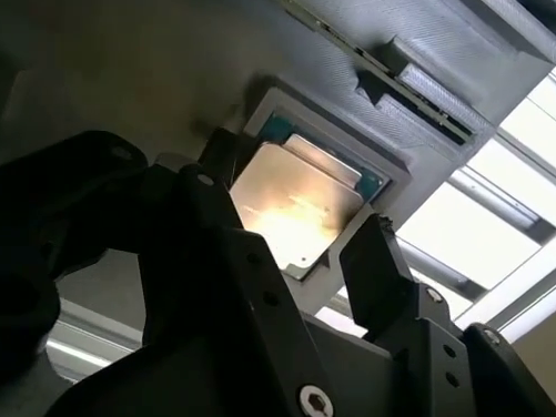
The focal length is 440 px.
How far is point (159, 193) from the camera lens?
0.369 ft

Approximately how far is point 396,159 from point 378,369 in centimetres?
8.6

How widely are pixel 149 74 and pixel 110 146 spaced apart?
0.05 metres

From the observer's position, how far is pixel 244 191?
0.482ft

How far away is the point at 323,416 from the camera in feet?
0.20

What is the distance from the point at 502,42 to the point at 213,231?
10.9cm

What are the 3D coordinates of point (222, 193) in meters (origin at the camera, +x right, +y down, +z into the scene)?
(-0.014, -0.004, 0.114)

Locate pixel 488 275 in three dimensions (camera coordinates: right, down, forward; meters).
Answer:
(0.095, 0.030, 0.196)

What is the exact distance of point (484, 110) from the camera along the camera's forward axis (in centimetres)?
14.7

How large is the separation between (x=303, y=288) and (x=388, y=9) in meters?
0.11

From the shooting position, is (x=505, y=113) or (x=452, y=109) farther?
(x=505, y=113)

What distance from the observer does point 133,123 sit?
0.491ft

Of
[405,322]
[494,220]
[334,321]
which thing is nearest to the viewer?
[405,322]

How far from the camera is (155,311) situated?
0.316ft

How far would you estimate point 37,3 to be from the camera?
130mm

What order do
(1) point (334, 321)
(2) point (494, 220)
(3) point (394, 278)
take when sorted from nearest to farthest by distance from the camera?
(3) point (394, 278) < (2) point (494, 220) < (1) point (334, 321)

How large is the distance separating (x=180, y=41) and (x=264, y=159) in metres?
0.04

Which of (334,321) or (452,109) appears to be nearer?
(452,109)

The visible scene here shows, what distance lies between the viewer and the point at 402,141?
0.500 ft

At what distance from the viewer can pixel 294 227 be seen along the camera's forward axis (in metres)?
0.15

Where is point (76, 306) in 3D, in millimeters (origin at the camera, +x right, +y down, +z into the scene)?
(-92, 45, 199)

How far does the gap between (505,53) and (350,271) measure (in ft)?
0.28

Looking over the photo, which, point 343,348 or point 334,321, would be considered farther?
point 334,321
